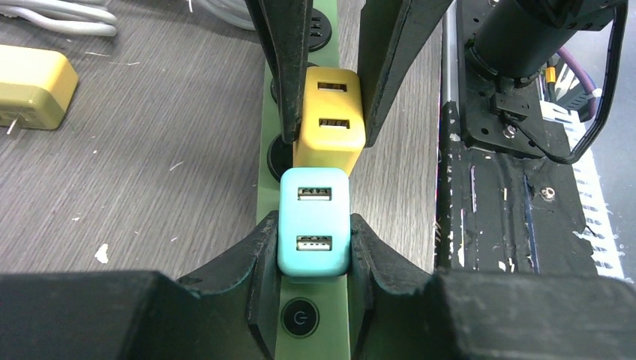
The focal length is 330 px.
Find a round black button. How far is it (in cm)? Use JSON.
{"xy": [298, 311], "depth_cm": 14.5}
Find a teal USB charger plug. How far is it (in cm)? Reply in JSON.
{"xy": [314, 211], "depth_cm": 11.6}
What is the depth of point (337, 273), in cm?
11.0
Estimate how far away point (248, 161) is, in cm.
21.7
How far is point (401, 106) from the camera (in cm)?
26.2
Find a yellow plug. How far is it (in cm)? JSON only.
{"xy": [332, 138], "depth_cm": 12.4}
